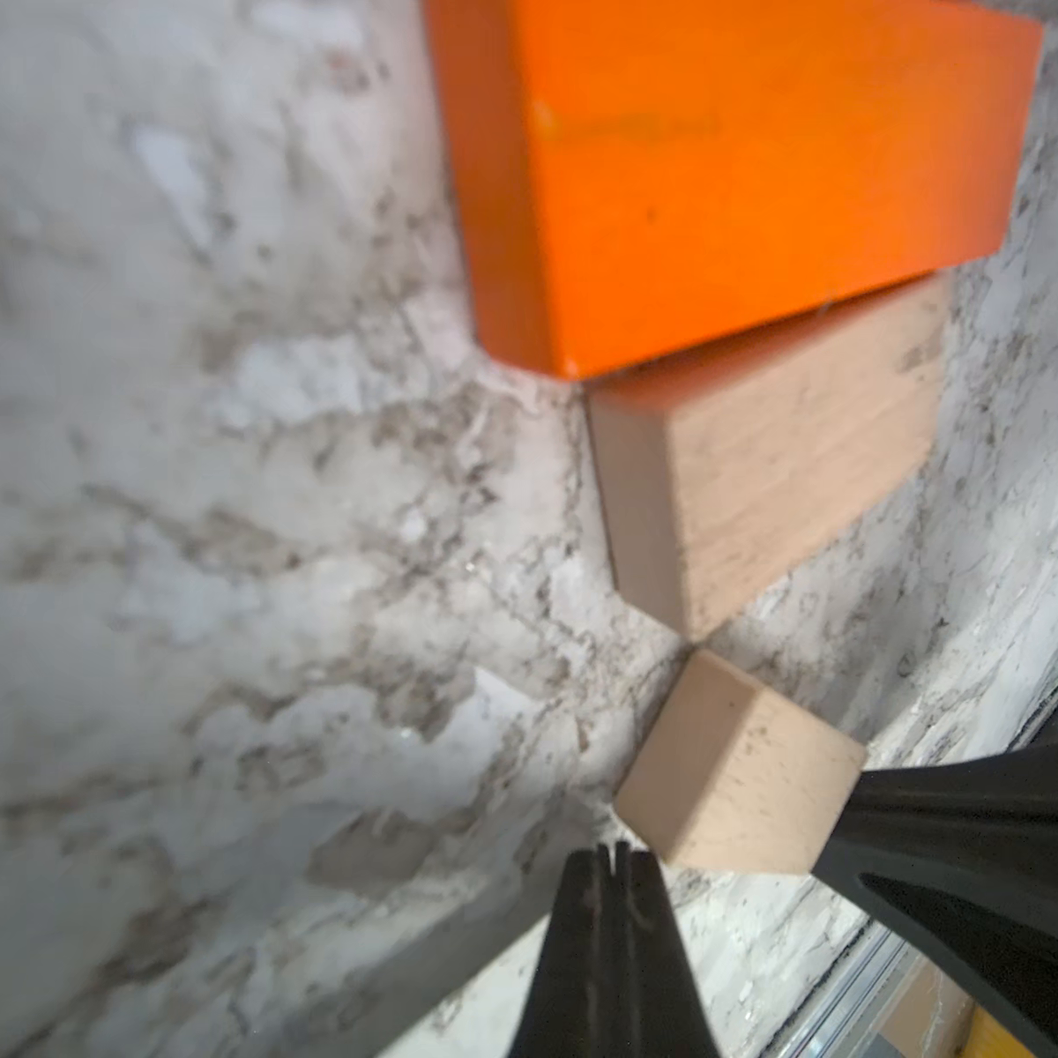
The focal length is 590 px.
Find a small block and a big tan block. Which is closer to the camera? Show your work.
Small block: pixel (741, 780), depth ≈ 9.4 cm
Big tan block: pixel (752, 438), depth ≈ 7.0 cm
Compare the depths: 7.0 < 9.4
Closer: big tan block
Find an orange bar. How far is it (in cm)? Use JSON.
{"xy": [717, 163], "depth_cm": 5.4}
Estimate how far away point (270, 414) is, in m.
0.05
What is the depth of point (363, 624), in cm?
6.1
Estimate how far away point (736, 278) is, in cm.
6.0
